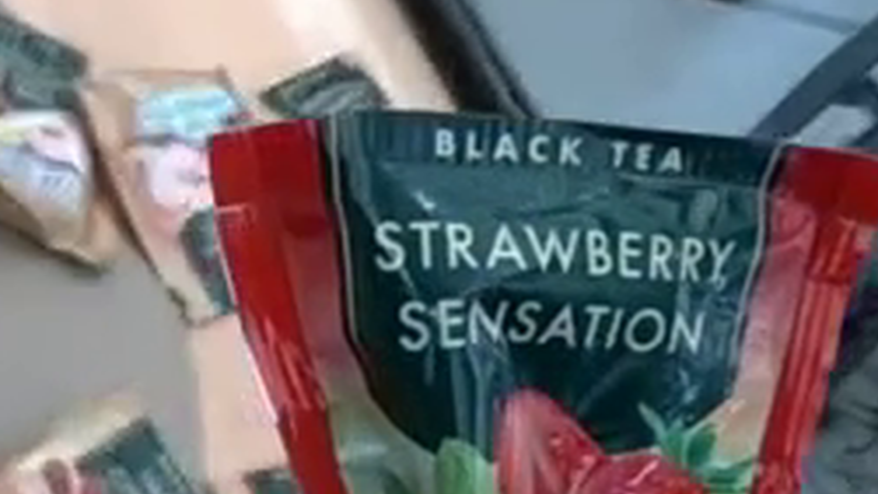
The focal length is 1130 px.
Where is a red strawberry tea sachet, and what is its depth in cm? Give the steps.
Location: (543, 296)
Edges: (239, 312), (812, 425)
Span in pixels = sqrt((812 - 239)**2 + (425 - 312)**2) = 584 px
True span ~ 6.2 cm
Depth = focal length * true span / span in pixels = 1130 * 6.2 / 584 = 12.0 cm
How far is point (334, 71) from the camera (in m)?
0.39
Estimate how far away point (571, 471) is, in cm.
11.2
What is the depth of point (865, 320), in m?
1.73
